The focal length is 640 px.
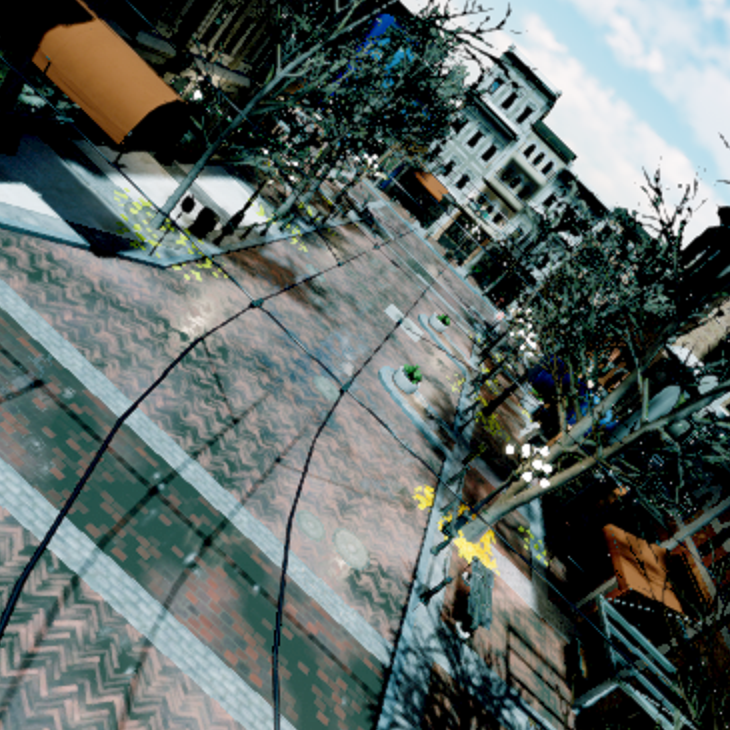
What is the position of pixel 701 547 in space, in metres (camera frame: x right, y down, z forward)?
(9.27, 5.03, 17.43)

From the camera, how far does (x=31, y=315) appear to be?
40.1 ft

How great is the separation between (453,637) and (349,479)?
175 inches

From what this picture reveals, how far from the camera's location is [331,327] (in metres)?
22.9

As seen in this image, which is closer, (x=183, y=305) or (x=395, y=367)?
(x=183, y=305)

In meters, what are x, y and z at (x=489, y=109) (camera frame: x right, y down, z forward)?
(9.75, -20.01, 50.48)

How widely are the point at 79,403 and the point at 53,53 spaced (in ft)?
22.3

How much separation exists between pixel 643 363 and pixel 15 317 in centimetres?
1442

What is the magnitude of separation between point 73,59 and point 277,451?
8.93 m

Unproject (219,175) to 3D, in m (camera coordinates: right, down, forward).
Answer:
(-5.80, -7.54, 25.74)

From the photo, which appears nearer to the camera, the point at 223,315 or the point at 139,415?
the point at 139,415

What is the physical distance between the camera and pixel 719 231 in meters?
32.9

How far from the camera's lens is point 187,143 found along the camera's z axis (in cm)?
2347

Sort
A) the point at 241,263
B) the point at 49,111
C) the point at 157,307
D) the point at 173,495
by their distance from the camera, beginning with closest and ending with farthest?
the point at 173,495 → the point at 157,307 → the point at 49,111 → the point at 241,263

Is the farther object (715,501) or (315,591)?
(715,501)

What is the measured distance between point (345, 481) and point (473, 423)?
11.2 metres

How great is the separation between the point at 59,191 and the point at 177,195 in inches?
118

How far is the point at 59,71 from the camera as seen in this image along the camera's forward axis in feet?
41.1

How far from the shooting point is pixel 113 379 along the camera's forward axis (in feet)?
41.2

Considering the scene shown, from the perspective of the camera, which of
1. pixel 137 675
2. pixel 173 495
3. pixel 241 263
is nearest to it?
pixel 137 675

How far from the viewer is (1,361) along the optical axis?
10.9 meters

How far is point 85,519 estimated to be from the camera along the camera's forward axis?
32.0 ft

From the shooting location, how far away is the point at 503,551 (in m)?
19.2
